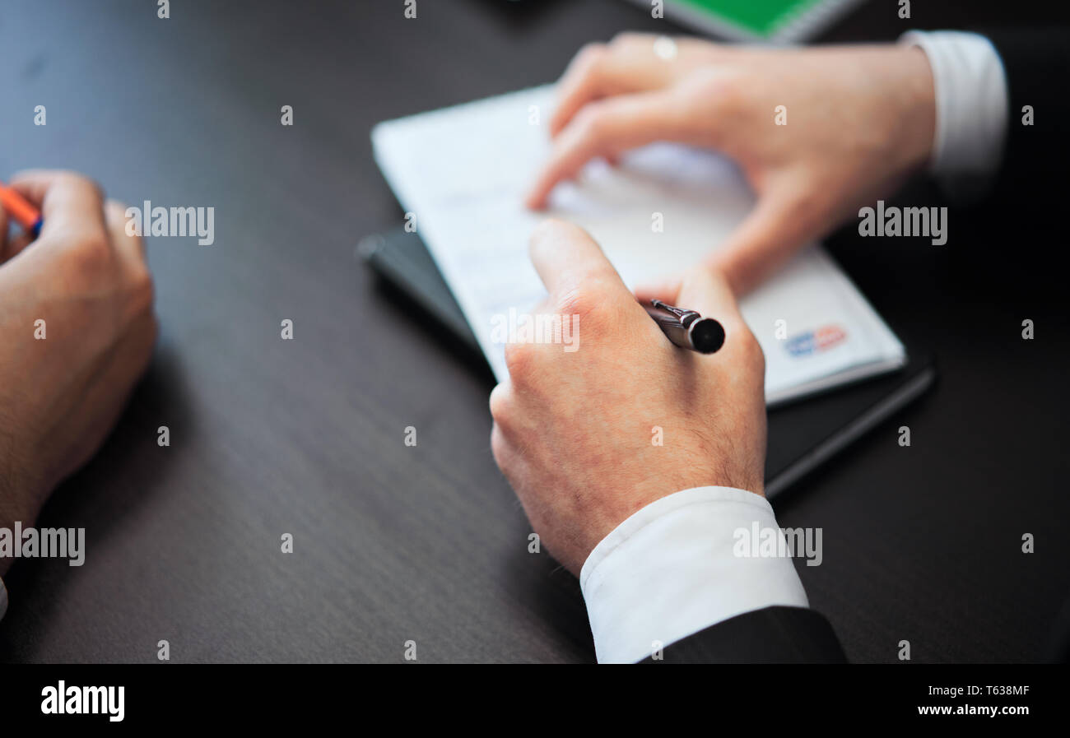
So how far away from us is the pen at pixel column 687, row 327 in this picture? 35.7cm.
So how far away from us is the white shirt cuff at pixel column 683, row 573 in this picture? 35.7cm.
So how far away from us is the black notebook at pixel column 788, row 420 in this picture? 43.4cm.
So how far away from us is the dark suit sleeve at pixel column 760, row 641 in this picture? 35.0cm.
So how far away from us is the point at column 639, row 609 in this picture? 36.0cm.
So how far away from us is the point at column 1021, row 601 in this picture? 40.3cm.
